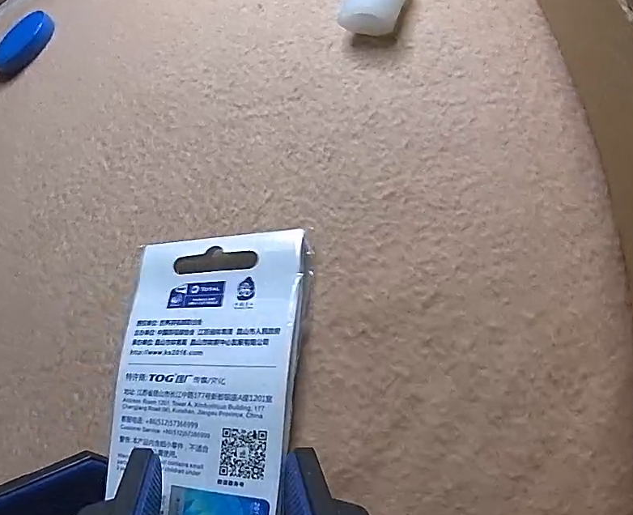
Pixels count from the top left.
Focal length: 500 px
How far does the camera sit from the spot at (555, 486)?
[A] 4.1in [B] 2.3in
A
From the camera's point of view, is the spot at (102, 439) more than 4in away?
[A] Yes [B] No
A
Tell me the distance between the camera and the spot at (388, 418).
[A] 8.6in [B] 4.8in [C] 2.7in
B
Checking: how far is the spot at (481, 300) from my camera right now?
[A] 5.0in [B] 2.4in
A
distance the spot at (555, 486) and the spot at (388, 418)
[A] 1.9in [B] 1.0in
A
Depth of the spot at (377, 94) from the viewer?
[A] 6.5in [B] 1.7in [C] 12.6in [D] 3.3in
A
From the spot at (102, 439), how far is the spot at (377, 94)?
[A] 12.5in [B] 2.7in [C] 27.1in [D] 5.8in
D
